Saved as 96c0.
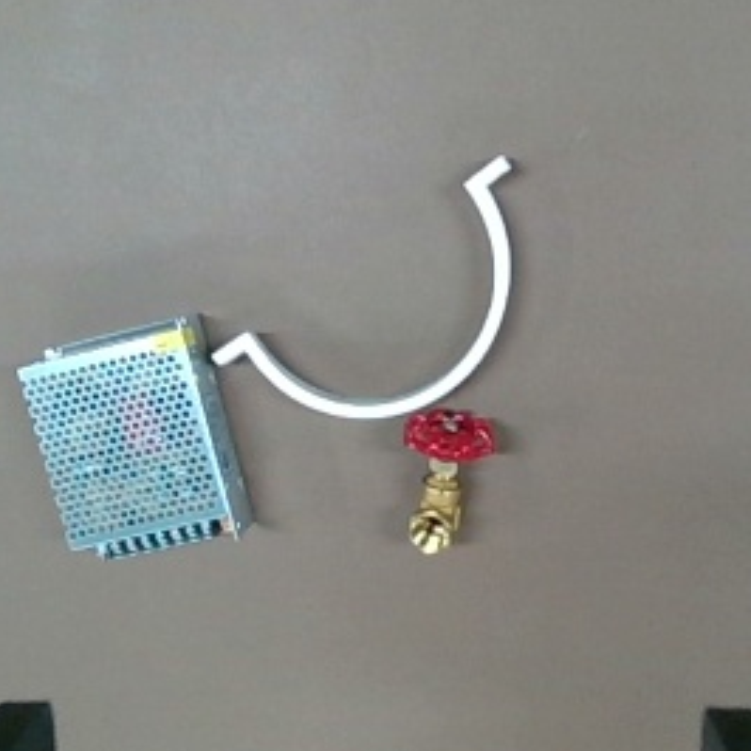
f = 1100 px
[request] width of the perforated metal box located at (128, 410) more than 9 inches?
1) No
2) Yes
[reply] 1) No
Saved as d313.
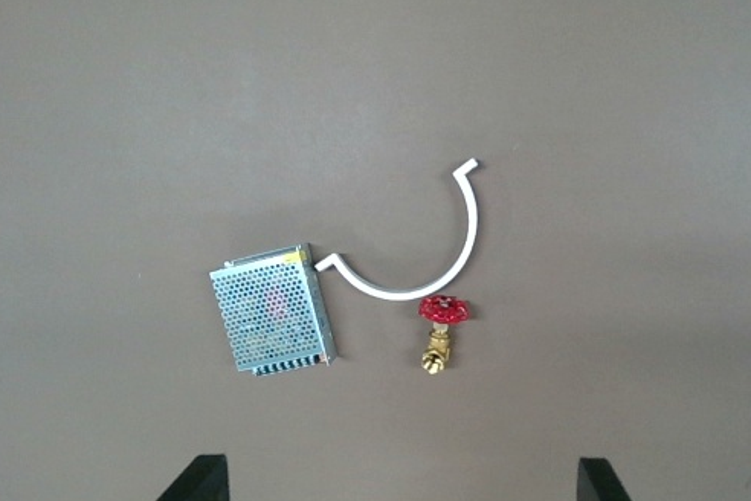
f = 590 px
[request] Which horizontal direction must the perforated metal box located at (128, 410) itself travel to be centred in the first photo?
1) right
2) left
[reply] 1) right
